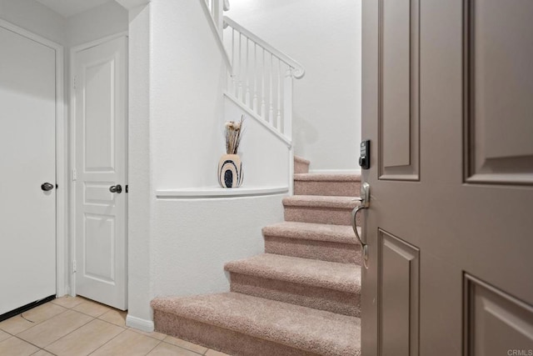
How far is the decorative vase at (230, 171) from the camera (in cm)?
208.4
